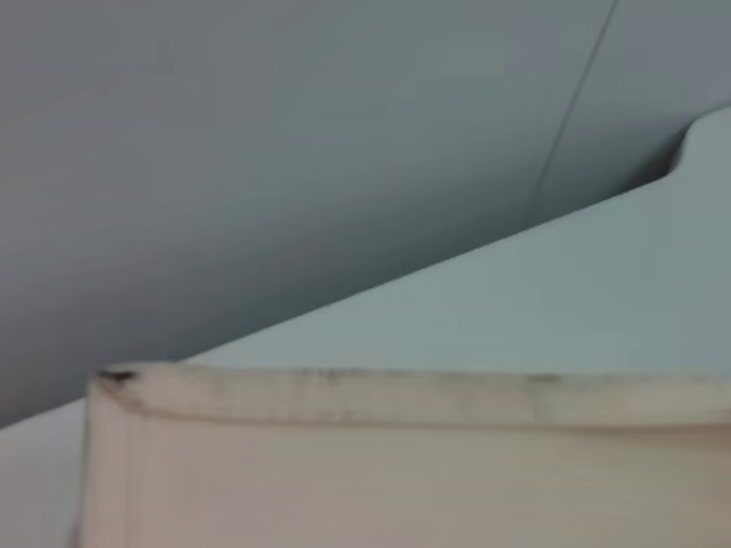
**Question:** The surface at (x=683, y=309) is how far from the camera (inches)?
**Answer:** 14.6in.

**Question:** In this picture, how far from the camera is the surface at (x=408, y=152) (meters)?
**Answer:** 0.386m.

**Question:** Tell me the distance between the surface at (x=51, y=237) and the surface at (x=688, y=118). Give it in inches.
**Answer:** 11.4in.

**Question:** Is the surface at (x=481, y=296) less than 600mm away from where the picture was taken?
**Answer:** Yes.

